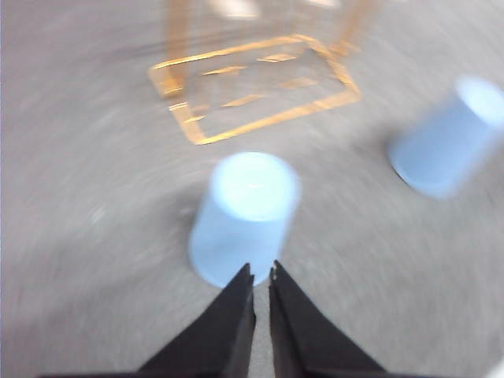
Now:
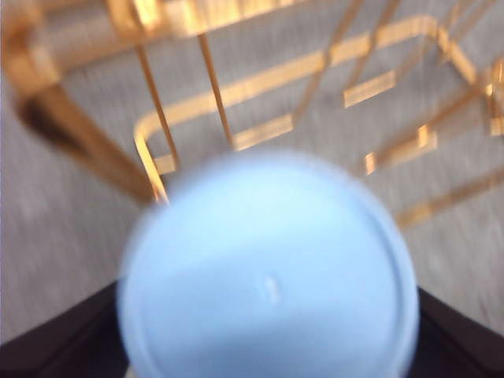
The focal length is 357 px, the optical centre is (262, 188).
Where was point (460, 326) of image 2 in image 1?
on the gripper
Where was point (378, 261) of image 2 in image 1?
moved
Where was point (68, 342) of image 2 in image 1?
on the gripper
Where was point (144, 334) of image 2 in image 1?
moved
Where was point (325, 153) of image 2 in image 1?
[253, 88]
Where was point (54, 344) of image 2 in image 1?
on the gripper
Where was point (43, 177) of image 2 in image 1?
[101, 94]
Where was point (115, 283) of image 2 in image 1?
on the gripper
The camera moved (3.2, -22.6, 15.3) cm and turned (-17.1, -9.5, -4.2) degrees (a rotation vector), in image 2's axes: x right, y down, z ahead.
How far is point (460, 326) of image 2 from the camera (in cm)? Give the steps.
Same point in image 1: it moves with the camera, so can't triangulate
Estimated depth ≈ 8.5 cm
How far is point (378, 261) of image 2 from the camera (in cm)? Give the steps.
Same point in image 1: it moved, so can't triangulate
Estimated depth ≈ 7.6 cm
